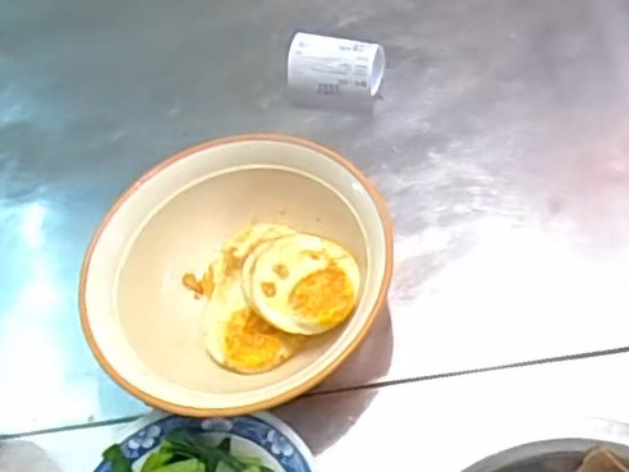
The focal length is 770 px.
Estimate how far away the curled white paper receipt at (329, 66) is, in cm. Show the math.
Edges: (287, 59), (384, 73)
Actual size ≈ 9.0 cm
Apparent size = √((384 - 287)² + (73 - 59)²) = 98 px
Depth = focal length · actual size / apparent size = 770 · 9.0 / 98 = 70.7 cm
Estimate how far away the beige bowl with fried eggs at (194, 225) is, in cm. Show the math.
Edges: (79, 275), (392, 275)
Actual size ≈ 23.1 cm
Apparent size = 392 - 79 = 313 px
Depth = focal length · actual size / apparent size = 770 · 23.1 / 313 = 56.8 cm
